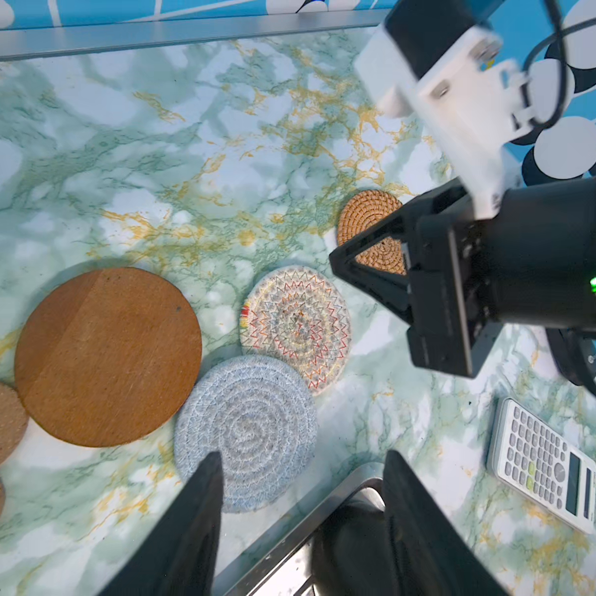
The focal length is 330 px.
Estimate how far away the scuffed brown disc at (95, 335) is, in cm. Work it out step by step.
Real size ≈ 10.8 cm
Opposite edges: (65, 283), (150, 431)
Size in pixels = √((150 - 65)² + (431 - 283)²) = 171 px
Distance from the camera = focal length · real size / size in pixels = 330 · 10.8 / 171 = 20.8 cm
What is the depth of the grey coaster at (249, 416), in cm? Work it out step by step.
Real size ≈ 10.9 cm
Opposite edges: (193, 389), (300, 472)
Size in pixels = √((300 - 193)² + (472 - 389)²) = 135 px
Distance from the camera = focal length · real size / size in pixels = 330 · 10.9 / 135 = 26.6 cm
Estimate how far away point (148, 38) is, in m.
0.290
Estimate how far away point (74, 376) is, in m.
0.212
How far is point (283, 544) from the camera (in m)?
0.247
